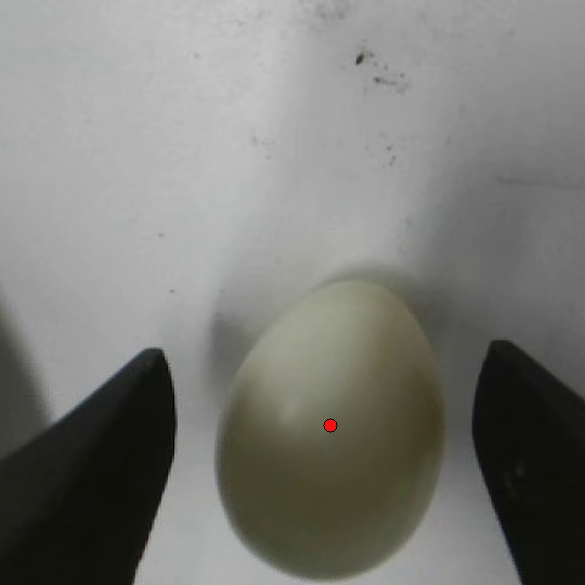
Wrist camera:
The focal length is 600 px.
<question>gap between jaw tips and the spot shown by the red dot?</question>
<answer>1.5 cm</answer>
